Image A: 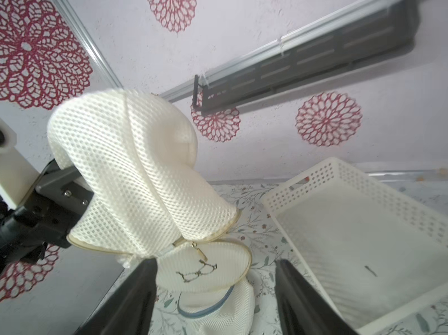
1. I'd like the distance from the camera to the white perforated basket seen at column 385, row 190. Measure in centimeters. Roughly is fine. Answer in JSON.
{"result_cm": 45}
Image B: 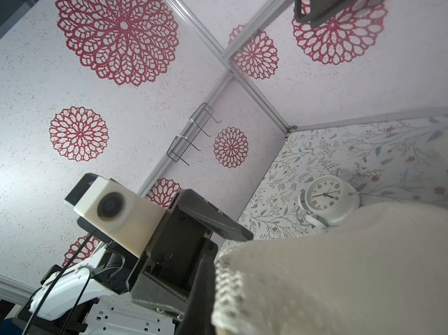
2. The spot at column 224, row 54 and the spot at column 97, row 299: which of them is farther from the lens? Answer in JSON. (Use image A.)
{"result": "spot at column 97, row 299"}
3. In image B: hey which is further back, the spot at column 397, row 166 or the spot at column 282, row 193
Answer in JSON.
{"result": "spot at column 282, row 193"}
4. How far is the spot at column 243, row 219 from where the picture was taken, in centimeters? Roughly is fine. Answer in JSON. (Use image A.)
{"result_cm": 65}
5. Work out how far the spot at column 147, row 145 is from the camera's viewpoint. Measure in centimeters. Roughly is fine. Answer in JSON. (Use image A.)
{"result_cm": 16}
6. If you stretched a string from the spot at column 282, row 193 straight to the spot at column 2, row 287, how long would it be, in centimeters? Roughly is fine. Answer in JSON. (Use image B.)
{"result_cm": 93}
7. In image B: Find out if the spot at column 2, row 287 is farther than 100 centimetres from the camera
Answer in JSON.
{"result": false}
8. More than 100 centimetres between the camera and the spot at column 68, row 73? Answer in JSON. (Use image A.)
{"result": false}
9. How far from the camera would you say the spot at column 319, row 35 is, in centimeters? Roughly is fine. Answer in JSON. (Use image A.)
{"result_cm": 42}
